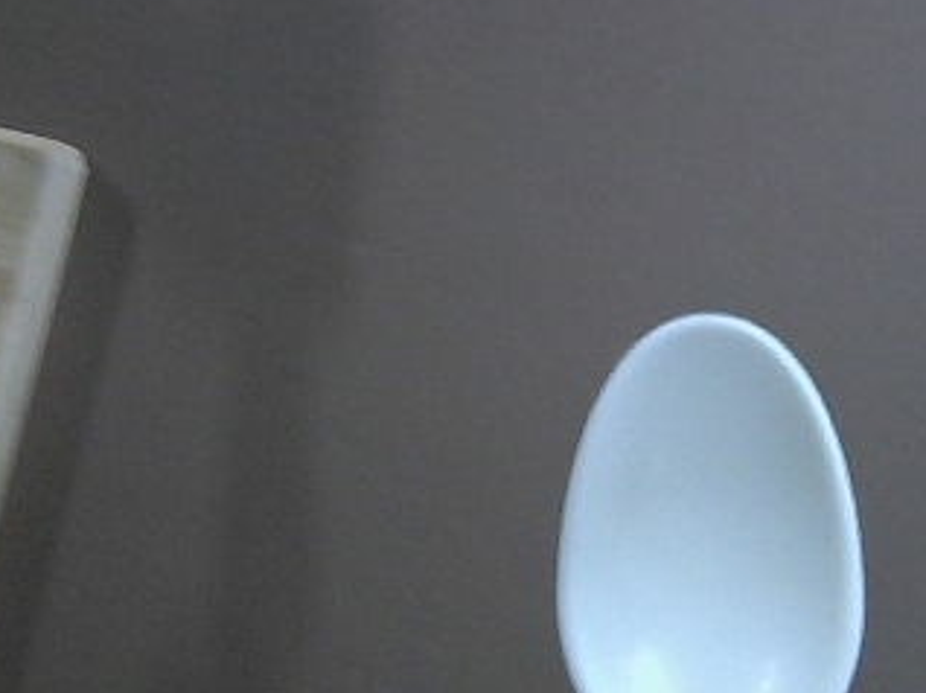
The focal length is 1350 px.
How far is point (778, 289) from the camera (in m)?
0.307
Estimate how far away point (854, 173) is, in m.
0.307
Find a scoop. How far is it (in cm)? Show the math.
Pixel: (711, 563)
Edge pixels: (563, 634), (860, 634)
Apparent size = 860 - 563 = 297 px
Real size ~ 3.3 cm
Depth = focal length * real size / apparent size = 1350 * 3.3 / 297 = 15.0 cm
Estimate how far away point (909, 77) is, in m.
0.307
